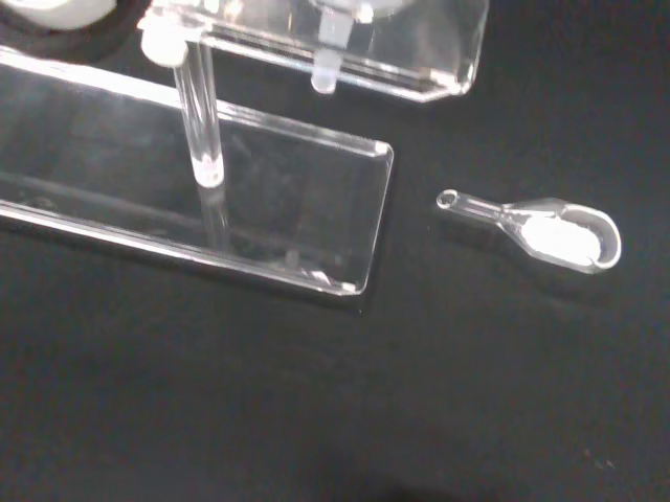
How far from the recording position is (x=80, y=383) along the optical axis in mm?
314

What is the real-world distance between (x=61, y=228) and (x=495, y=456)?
25.5cm

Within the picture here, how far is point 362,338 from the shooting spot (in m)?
0.341

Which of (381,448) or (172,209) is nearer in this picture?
(381,448)

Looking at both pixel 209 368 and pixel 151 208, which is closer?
pixel 209 368

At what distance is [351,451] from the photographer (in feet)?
1.050

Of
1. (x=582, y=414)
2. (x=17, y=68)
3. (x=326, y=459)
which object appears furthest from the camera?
(x=17, y=68)

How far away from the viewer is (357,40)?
0.185 meters

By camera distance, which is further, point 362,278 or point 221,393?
point 362,278

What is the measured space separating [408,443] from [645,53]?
306mm

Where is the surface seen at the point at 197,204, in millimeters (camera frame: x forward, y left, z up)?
(353, 78, 26)

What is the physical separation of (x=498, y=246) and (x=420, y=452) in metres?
0.125

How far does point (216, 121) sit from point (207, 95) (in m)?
0.026

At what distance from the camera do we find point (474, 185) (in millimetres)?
381

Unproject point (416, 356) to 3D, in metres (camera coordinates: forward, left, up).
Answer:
(0.341, -0.042, -0.056)

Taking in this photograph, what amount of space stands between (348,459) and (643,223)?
0.226m

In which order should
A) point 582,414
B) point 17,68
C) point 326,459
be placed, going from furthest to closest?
point 17,68 → point 582,414 → point 326,459

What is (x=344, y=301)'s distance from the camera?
34.6cm

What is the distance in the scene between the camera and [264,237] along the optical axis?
35.2 cm

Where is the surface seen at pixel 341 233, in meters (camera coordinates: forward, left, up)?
(0.359, -0.002, 0.010)

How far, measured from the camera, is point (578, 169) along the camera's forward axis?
39.4 centimetres

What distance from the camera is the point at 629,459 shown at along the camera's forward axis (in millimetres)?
337

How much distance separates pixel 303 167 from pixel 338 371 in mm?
119
